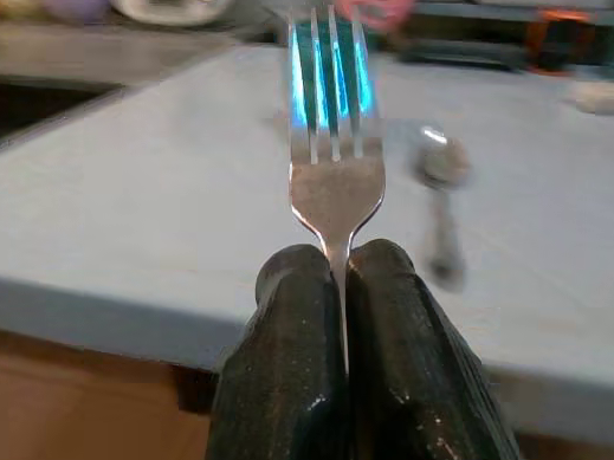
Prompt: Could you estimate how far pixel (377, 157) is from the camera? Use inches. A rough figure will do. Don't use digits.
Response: Five inches

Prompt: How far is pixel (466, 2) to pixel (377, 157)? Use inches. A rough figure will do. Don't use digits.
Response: Thirty-four inches

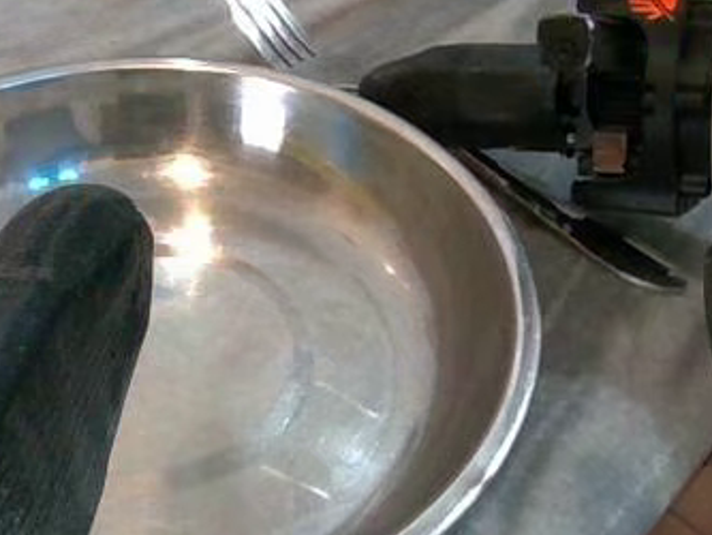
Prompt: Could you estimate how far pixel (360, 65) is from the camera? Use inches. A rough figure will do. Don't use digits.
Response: Twelve inches

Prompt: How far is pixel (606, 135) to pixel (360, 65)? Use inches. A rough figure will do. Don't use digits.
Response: Five inches

